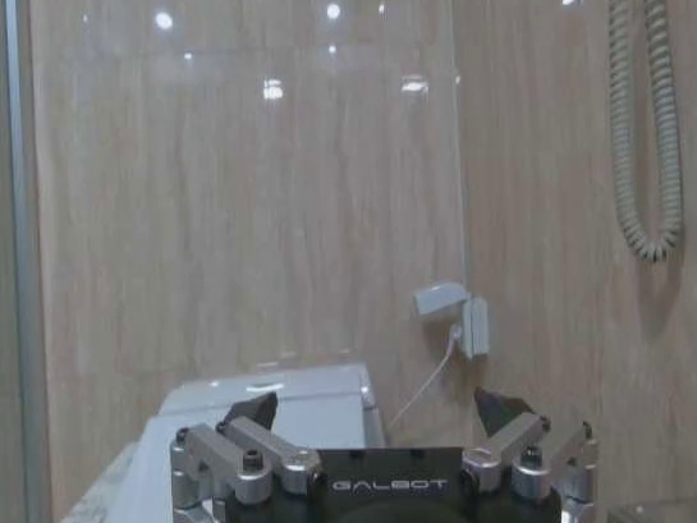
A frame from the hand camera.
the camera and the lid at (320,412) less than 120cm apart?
Yes.
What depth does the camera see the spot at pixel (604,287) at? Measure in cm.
The camera is 50.0cm from the spot at pixel (604,287).
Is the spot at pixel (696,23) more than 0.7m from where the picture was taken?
No.
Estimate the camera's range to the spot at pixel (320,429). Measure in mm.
631mm or so.
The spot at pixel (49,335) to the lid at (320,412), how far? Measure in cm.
That's roughly 74.5cm.
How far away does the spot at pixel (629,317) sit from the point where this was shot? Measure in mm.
Estimated at 454mm.
